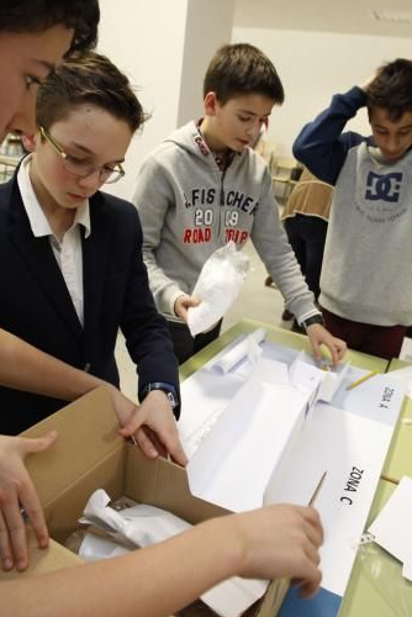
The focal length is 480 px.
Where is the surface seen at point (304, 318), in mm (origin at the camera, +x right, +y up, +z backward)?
(281, -29, -1355)

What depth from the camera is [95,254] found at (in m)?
0.97

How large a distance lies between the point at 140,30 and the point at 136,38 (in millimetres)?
48

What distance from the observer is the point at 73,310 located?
933 mm

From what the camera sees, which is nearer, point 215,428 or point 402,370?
point 215,428

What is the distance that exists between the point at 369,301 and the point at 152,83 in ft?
5.99

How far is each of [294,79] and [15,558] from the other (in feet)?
29.5

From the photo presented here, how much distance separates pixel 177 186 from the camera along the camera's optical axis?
1.34m

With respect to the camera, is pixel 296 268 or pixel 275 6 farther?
pixel 275 6

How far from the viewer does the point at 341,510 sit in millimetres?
804

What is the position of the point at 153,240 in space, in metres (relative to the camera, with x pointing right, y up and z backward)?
(-0.15, 0.20, -1.37)

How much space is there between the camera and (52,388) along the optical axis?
0.85m

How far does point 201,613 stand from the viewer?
55 cm

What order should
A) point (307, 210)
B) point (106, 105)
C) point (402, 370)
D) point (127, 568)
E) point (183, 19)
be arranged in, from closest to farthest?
point (127, 568), point (106, 105), point (402, 370), point (183, 19), point (307, 210)

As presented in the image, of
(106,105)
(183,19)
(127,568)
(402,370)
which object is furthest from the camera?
(183,19)

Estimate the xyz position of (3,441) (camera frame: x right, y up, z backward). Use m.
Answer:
(-0.25, -0.16, -0.60)

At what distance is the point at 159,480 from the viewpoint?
0.71 metres

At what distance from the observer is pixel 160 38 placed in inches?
99.5

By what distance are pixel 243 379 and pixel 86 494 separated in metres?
0.52

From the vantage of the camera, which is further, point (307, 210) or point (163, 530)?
point (307, 210)

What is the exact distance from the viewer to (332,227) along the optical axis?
5.30 ft

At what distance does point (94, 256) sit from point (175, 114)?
6.26 feet

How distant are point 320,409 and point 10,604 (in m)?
0.82
